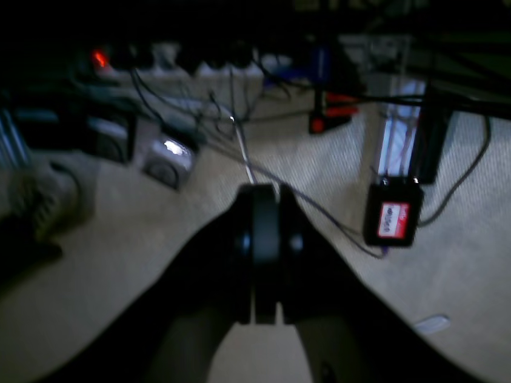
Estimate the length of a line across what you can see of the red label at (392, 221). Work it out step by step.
True size ~ 6.9 cm
Opposite edges: (390, 238), (396, 202)
Apparent size = sqrt((396 - 390)**2 + (238 - 202)**2) = 36 px
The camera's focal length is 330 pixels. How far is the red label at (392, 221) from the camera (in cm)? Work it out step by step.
Depth = focal length * true size / apparent size = 330 * 6.9 / 36 = 63.2 cm
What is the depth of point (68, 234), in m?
0.867
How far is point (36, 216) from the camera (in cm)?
76.1
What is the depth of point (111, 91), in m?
0.616
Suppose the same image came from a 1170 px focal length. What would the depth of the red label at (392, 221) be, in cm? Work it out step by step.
Depth = focal length * true size / apparent size = 1170 * 6.9 / 36 = 224.2 cm
